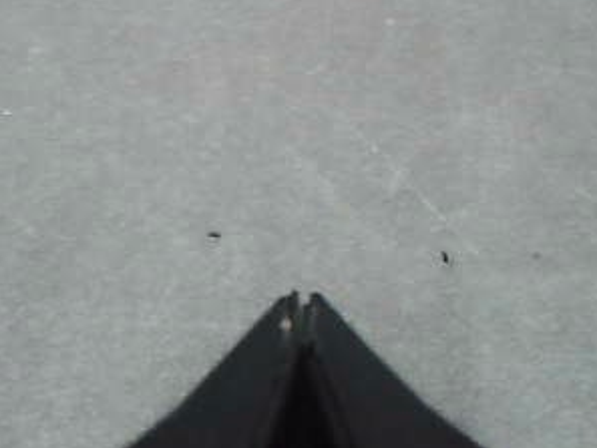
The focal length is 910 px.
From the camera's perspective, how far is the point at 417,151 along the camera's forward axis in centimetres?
32.2

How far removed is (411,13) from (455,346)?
0.181 meters

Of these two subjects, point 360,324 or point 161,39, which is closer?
point 360,324

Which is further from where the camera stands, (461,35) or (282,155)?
(461,35)

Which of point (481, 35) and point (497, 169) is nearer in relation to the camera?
point (497, 169)

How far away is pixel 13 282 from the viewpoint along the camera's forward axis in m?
0.273

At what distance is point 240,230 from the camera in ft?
0.955

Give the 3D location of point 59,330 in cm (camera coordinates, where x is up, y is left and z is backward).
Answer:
(-3.0, 6.7, -26.0)

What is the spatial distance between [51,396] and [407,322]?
100 mm

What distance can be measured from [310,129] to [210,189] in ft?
0.157

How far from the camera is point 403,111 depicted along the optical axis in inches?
13.34

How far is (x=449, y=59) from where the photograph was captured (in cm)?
36.5

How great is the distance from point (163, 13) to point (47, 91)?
0.070m

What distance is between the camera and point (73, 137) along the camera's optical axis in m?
0.322

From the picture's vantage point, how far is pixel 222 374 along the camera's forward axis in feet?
0.349

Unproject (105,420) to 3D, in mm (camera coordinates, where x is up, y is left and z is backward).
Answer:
(-50, 49, -240)

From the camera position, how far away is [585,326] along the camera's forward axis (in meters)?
0.268

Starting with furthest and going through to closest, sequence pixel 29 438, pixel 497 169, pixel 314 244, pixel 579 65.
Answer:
pixel 579 65 → pixel 497 169 → pixel 314 244 → pixel 29 438

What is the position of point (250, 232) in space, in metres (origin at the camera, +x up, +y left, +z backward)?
(-0.002, 0.015, -0.291)

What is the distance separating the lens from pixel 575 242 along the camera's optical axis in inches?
11.50

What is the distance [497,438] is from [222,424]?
0.530 feet

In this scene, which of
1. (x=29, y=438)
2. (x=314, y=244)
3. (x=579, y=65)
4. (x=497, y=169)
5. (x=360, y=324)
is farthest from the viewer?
(x=579, y=65)

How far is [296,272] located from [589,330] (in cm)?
8.7
